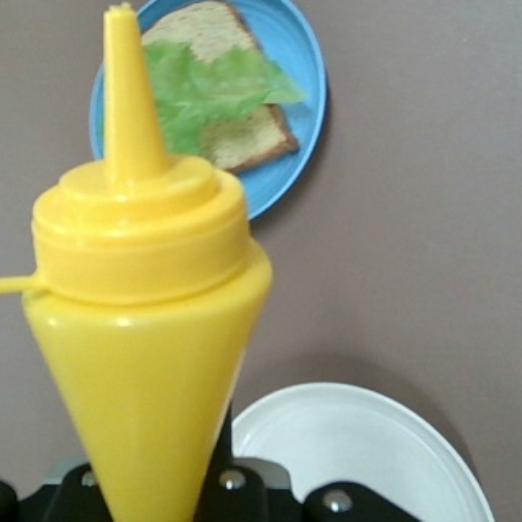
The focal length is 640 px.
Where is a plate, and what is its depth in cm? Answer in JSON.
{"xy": [327, 430], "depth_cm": 42.3}
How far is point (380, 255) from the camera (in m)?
0.429
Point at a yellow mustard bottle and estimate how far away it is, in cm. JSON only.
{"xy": [151, 266], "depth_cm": 9.9}
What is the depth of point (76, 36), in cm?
55.9
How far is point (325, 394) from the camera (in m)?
0.415
